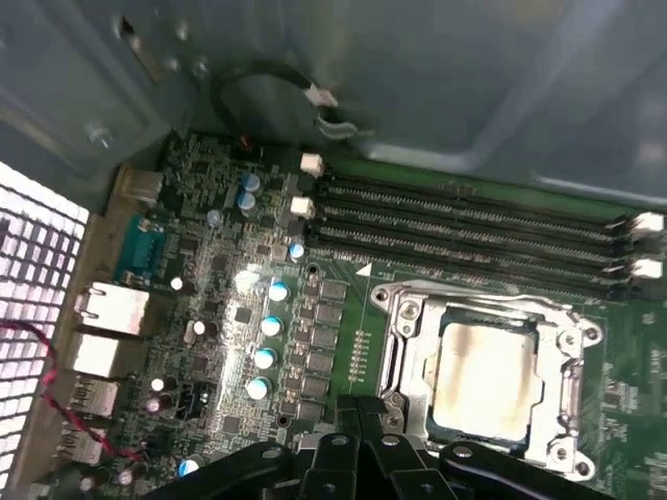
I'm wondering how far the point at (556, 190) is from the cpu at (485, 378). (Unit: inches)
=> 3.8
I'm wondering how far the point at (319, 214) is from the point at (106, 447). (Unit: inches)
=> 4.8
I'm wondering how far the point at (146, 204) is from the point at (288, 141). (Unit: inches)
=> 2.8
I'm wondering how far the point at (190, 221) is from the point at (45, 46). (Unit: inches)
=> 4.1
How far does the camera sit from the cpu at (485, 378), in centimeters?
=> 17.3
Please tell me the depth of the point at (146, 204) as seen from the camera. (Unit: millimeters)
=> 180
